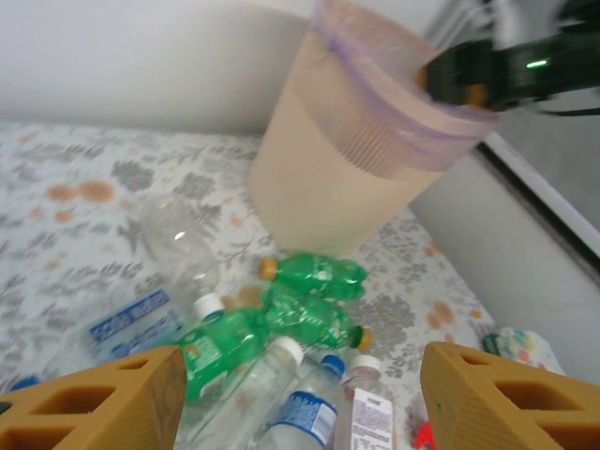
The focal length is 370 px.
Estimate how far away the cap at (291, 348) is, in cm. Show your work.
Real size ≈ 3.5 cm
Endpoints: (278, 338), (302, 357)
Size in pixels = √((302 − 278)² + (357 − 338)²) = 31 px
Distance = focal length × real size / size in pixels = 370 × 3.5 / 31 = 41.8 cm
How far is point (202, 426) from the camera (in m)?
0.37
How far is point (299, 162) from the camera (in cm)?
49.1
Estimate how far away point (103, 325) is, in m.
0.33
